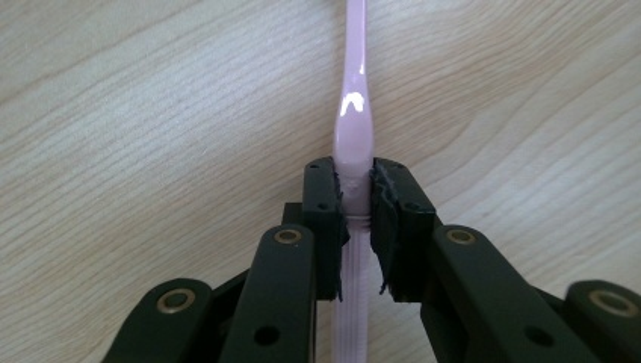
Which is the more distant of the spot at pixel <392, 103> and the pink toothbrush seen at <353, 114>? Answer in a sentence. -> Given the spot at pixel <392, 103> and the pink toothbrush seen at <353, 114>, the farther one from the lens is the spot at pixel <392, 103>.
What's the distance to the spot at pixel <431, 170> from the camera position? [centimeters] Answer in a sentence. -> The depth of the spot at pixel <431, 170> is 12.1 centimeters.
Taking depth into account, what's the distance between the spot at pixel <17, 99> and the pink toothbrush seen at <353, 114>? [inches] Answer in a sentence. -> Taking depth into account, the spot at pixel <17, 99> and the pink toothbrush seen at <353, 114> are 4.4 inches apart.
